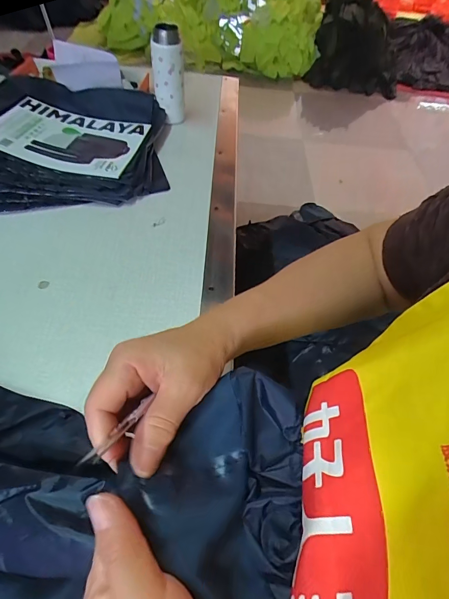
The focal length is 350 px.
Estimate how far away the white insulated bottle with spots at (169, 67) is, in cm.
78.6
